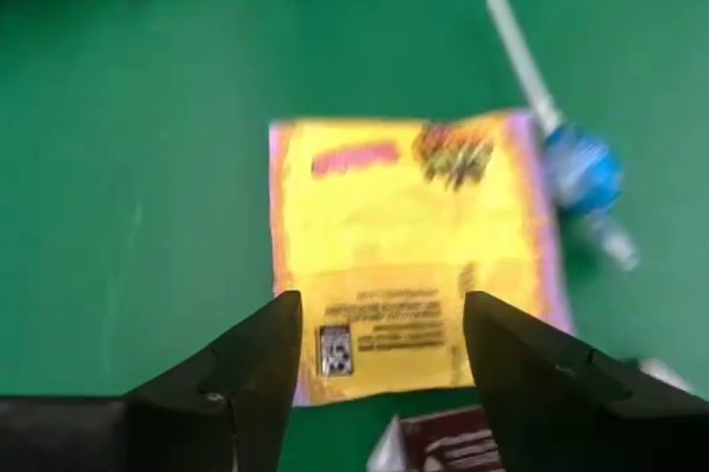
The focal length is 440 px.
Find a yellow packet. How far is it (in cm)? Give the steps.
Position in the image: (413, 252)
Endpoints: (272, 266), (557, 231)
Size in pixels = √((557 − 272)² + (266 − 231)²) = 287 px
Physical size ≈ 8.4 cm
Distance from the camera = focal length × physical size / size in pixels = 440 × 8.4 / 287 = 12.9 cm
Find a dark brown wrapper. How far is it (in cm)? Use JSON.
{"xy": [453, 445], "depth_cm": 11.0}
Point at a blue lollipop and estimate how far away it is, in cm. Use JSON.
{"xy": [583, 172], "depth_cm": 12.2}
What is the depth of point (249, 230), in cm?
13.2
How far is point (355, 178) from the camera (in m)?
0.13
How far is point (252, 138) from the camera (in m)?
0.14
